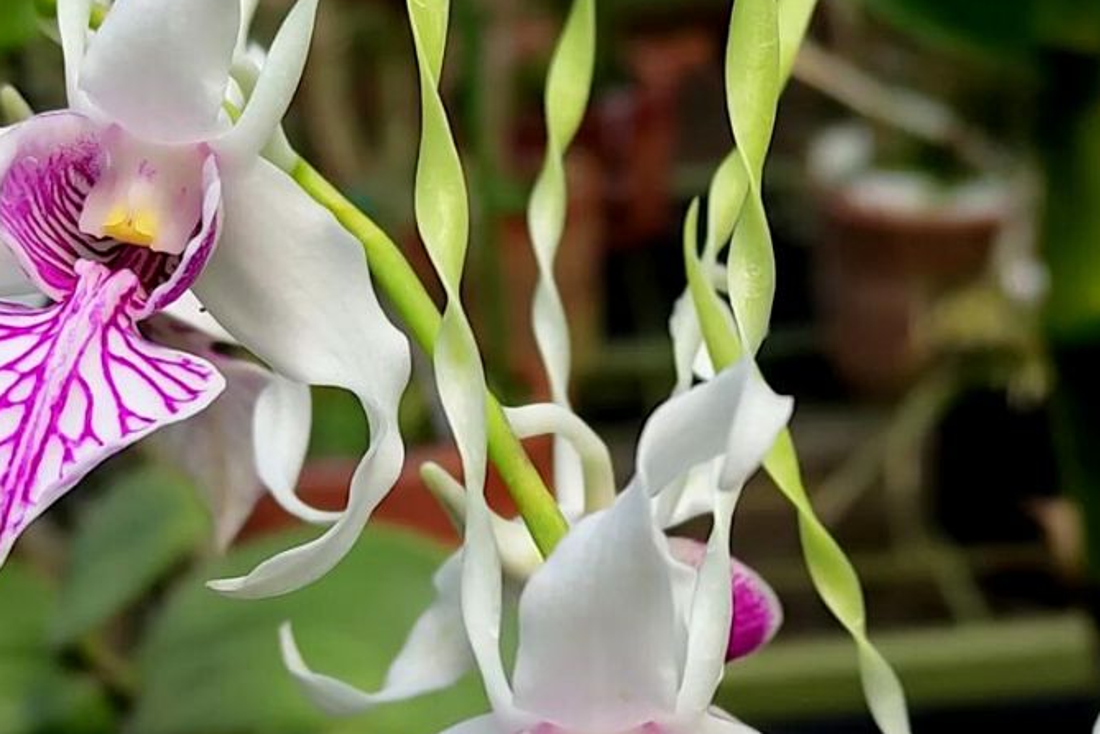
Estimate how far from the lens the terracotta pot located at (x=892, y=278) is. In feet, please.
4.5 ft.
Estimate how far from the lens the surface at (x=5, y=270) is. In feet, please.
1.3 ft.
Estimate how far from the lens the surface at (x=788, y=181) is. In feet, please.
5.3 ft.
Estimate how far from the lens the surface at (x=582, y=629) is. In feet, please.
1.2 ft.
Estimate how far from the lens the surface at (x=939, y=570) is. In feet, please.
4.0 ft.
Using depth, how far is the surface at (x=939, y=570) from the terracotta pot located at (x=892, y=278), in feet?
0.7 ft.
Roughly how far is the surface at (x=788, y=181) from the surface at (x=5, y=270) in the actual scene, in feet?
4.1 ft.
